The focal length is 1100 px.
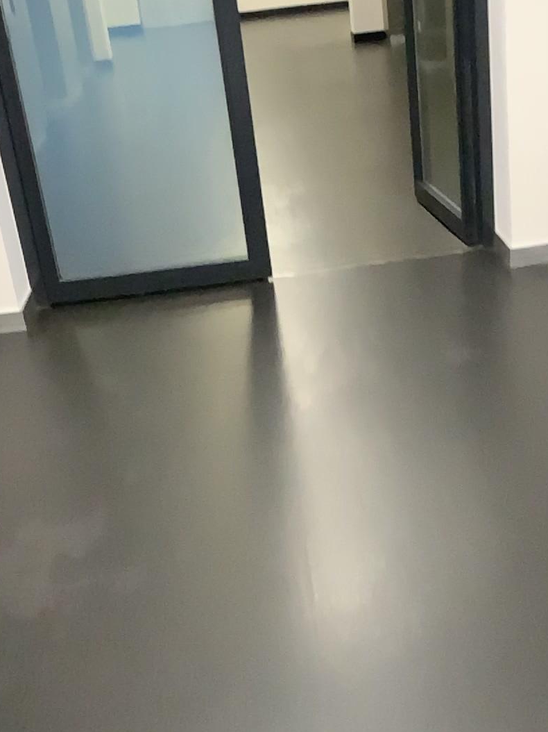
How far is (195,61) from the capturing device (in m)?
4.22

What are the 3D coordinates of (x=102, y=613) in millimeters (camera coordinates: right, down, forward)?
(-381, 549, 2478)

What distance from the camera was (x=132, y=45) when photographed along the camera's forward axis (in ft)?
13.7

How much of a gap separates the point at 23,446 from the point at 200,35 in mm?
1776

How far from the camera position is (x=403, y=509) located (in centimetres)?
271

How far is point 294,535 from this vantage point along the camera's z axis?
8.73ft

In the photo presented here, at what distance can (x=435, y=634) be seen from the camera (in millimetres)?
2246

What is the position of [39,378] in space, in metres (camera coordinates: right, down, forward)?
(-0.79, 0.04, 3.77)

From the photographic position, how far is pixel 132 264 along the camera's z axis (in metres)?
4.50

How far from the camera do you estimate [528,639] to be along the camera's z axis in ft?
7.19

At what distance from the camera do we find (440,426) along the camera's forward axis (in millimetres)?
3091

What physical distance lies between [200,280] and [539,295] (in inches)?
53.6

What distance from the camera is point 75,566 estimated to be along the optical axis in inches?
105

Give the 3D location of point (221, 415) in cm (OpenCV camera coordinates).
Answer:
(-16, 15, 332)
